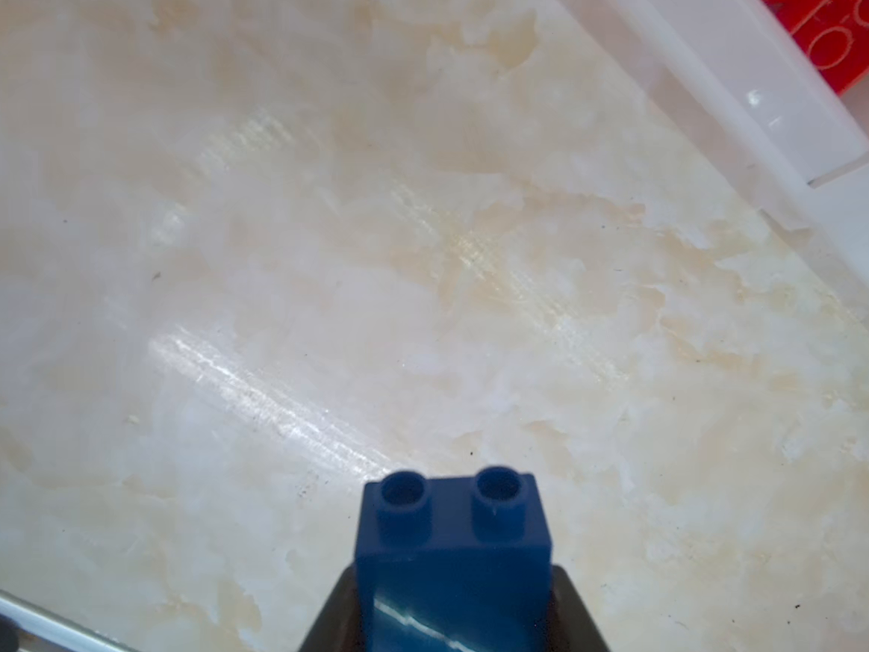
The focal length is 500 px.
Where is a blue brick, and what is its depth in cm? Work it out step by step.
Location: (455, 541)
Edge pixels: (359, 594), (550, 581)
Size in pixels = √((550 - 359)² + (594 - 581)²) = 191 px
Actual size ≈ 3.1 cm
Depth = focal length · actual size / size in pixels = 500 · 3.1 / 191 = 8.1 cm
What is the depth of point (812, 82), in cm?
15.5
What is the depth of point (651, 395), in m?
0.224
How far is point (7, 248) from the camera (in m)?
0.168
